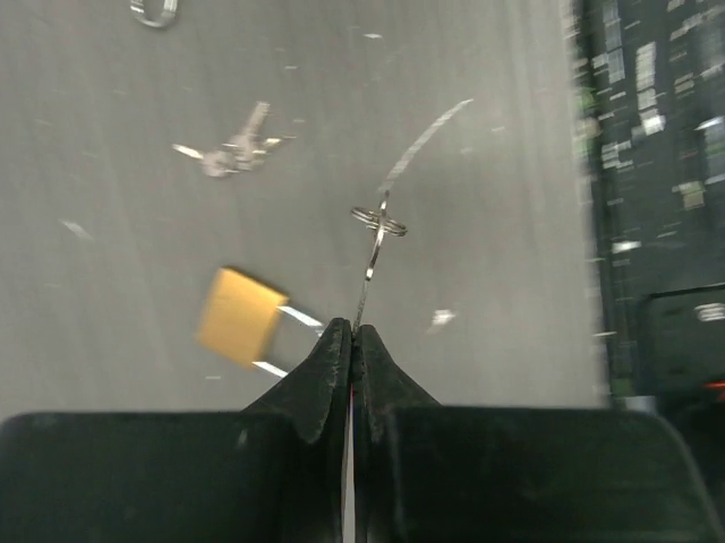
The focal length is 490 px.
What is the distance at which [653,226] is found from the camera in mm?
304

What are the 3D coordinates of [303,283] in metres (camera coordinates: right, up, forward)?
(-0.044, -0.009, 0.358)

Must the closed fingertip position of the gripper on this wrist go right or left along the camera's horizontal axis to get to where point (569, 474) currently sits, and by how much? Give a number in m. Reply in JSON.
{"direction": "right", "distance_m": 0.018}

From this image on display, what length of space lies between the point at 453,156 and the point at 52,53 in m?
0.30

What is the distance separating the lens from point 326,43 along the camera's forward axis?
0.32m

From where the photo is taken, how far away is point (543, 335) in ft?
1.09

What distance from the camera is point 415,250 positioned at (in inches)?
13.27

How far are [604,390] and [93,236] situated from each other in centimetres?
39.6

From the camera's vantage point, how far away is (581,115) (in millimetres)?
299

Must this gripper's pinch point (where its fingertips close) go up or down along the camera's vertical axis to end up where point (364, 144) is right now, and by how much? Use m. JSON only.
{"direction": "up", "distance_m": 0.104}

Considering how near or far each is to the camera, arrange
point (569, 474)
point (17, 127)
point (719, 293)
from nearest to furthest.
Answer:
point (569, 474) < point (719, 293) < point (17, 127)

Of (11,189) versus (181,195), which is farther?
(11,189)

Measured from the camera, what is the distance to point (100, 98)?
1.166 ft

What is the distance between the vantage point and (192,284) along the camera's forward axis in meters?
0.38

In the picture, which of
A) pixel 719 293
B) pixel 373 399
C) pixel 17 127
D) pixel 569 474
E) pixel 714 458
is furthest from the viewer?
pixel 17 127

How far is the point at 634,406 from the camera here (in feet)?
1.09

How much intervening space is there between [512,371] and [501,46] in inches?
8.38

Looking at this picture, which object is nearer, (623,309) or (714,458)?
(714,458)

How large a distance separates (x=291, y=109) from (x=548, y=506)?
0.33m

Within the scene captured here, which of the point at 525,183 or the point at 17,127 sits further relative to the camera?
the point at 17,127

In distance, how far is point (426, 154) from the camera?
1.054 ft

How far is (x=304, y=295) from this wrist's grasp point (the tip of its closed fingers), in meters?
0.21

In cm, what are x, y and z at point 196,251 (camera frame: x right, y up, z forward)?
(-12.6, 1.5, 36.8)

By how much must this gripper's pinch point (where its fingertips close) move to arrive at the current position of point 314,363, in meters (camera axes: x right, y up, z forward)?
(-0.006, -0.001, -0.044)

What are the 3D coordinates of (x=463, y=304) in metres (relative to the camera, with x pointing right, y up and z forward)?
(0.070, -0.023, 0.339)

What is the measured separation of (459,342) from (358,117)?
16.9 centimetres
